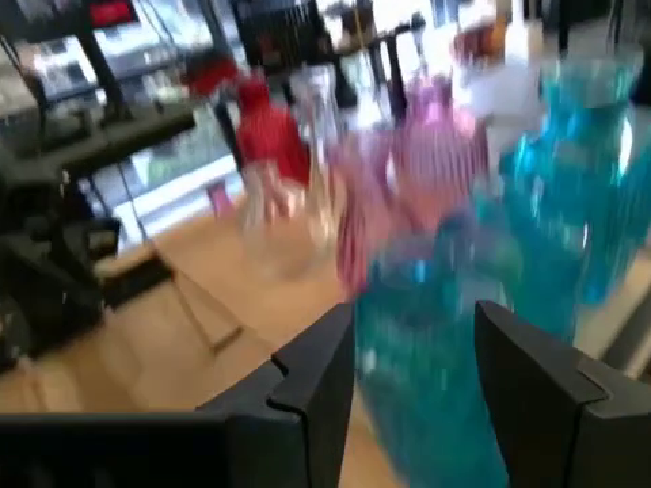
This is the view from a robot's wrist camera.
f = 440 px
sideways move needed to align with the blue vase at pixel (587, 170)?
8.6 cm right.
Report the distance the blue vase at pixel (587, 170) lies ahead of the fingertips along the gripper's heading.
10.5 cm.
